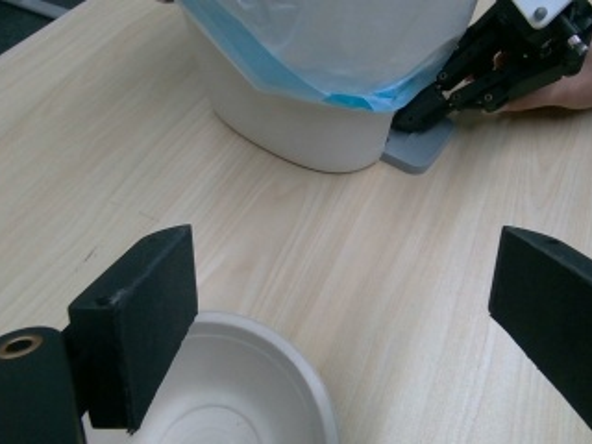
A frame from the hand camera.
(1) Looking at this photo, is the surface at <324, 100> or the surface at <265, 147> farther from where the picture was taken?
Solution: the surface at <265, 147>
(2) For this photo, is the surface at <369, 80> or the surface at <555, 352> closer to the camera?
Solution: the surface at <555, 352>
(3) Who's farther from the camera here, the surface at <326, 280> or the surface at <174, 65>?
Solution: the surface at <174, 65>
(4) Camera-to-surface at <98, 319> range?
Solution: 0.066 metres
